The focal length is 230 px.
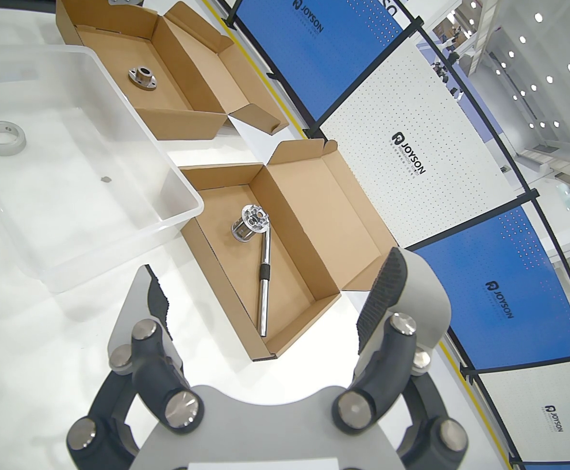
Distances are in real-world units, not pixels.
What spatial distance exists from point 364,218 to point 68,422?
0.594 metres

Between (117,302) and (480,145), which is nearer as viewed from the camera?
(117,302)

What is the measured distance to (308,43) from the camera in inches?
72.16

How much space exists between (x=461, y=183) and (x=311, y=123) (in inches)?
51.56

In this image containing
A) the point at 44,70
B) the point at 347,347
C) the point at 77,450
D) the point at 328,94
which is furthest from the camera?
the point at 328,94

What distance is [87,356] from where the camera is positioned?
23.3 centimetres

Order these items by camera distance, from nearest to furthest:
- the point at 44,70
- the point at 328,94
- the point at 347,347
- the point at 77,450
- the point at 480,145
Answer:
the point at 77,450
the point at 44,70
the point at 347,347
the point at 480,145
the point at 328,94

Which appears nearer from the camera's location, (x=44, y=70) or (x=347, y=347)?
(x=44, y=70)

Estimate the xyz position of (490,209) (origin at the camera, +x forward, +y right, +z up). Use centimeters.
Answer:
(165.4, 150.7, 17.9)

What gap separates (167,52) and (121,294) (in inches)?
22.64

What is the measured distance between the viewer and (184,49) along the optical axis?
0.503 m

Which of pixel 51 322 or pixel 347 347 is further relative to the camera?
pixel 347 347

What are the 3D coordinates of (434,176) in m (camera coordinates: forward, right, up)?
(1.784, 1.157, 0.445)

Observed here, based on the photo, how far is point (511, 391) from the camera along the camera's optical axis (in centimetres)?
179.2

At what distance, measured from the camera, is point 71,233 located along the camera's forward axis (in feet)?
0.902

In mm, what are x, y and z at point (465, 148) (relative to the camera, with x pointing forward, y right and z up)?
(1612, 1286, 613)

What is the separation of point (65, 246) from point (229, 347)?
0.250 meters

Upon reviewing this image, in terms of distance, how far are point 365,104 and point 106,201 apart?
2038 mm

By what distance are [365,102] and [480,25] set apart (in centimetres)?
393.4

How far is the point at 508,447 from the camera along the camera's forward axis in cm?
194.5

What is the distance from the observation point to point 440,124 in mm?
1642

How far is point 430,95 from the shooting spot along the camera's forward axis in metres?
1.609

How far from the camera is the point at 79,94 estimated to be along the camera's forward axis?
344 millimetres
